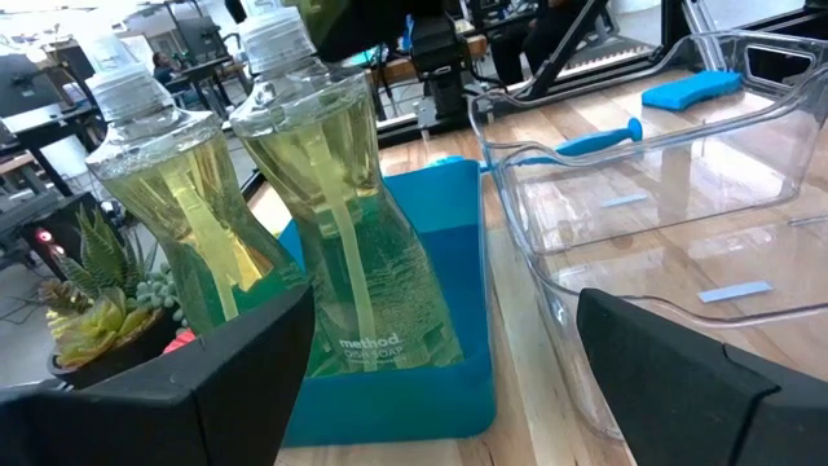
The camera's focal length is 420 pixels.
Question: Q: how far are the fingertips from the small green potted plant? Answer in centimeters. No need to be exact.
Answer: 34 cm

